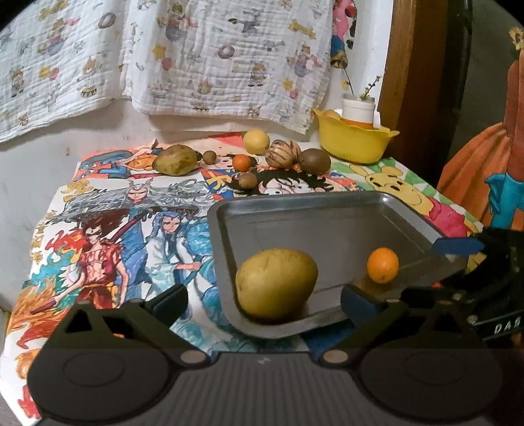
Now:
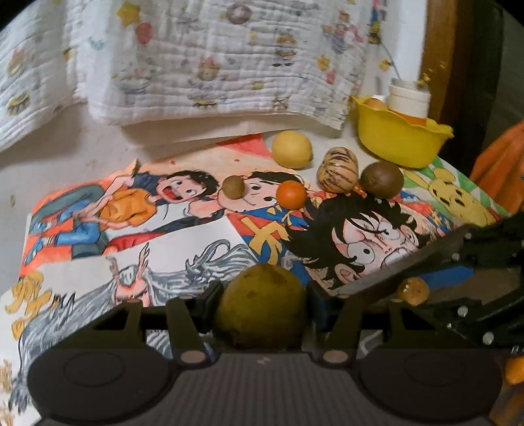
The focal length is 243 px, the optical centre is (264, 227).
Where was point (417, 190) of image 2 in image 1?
[352, 175]
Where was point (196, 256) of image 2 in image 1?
[176, 183]
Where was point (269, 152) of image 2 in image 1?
[243, 144]
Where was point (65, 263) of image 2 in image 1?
[103, 179]
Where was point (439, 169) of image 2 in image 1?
[388, 167]
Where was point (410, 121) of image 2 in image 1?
[355, 125]
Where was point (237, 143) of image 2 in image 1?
[222, 137]
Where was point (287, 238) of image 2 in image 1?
[230, 181]
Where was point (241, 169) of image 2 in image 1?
[220, 152]
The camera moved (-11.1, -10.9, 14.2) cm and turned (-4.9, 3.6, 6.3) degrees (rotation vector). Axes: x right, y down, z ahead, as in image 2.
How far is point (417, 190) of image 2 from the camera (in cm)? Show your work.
Match in image 1: (352, 175)
Lens distortion: too large to triangulate
Estimated depth ≈ 34.0 cm
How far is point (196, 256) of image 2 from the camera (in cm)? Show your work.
Match in image 1: (176, 183)
Lens distortion: too large to triangulate
Estimated depth ≈ 20.2 cm
